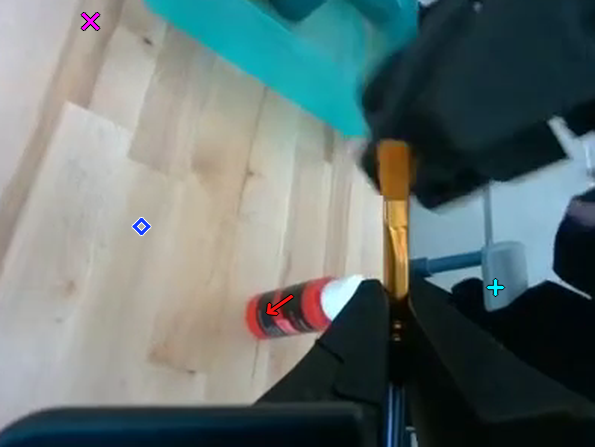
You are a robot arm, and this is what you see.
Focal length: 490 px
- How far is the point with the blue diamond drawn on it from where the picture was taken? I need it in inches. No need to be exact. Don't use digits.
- thirteen inches
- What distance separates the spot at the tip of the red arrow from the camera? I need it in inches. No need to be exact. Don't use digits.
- thirteen inches
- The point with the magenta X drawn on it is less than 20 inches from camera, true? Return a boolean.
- true
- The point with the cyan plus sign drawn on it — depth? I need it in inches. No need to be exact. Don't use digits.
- twenty-six inches
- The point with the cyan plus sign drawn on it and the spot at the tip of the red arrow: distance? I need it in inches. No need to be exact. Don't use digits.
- eighteen inches
